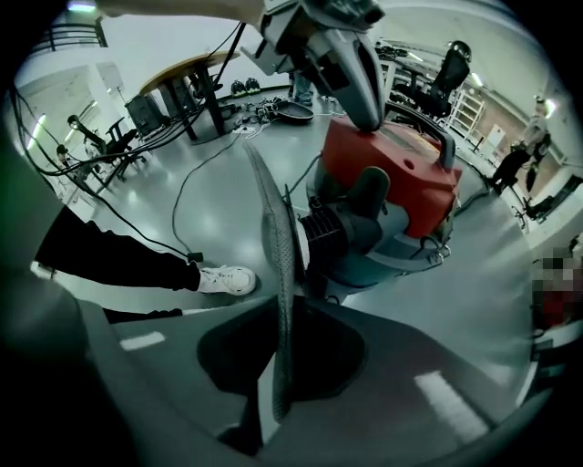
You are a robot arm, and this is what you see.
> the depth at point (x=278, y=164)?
approximately 30.4 in
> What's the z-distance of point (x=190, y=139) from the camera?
approximately 39.8 in
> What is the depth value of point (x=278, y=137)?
approximately 36.9 in
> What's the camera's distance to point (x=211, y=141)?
approximately 37.8 in
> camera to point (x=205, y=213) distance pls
approximately 23.8 in
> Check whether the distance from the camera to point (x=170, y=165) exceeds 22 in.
yes
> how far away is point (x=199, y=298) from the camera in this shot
approximately 17.5 in
